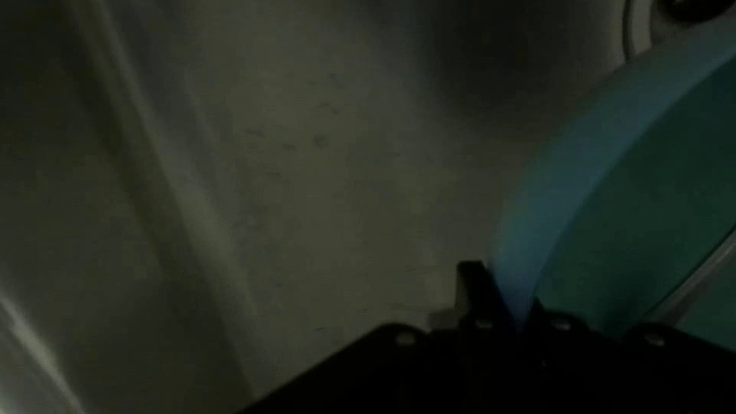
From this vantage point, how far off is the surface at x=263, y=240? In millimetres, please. 311 millimetres
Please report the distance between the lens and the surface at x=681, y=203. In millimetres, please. 184 millimetres
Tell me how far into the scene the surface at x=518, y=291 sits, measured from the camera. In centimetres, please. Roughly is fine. 14 centimetres
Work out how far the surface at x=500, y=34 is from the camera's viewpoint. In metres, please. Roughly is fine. 0.26 metres
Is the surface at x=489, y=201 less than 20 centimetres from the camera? Nope
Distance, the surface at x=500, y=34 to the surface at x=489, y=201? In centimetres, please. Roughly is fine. 9 centimetres
